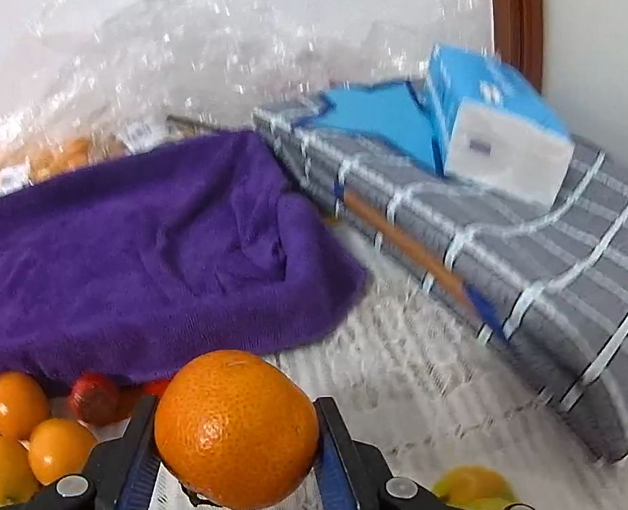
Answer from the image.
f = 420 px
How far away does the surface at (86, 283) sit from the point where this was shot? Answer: 23.8 centimetres.
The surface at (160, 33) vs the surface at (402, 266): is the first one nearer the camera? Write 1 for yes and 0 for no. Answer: 0
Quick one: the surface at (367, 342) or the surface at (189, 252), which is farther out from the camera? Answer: The surface at (189, 252).
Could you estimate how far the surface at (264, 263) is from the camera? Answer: 22.5 centimetres.
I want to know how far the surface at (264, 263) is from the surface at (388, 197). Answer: 7.6 centimetres.
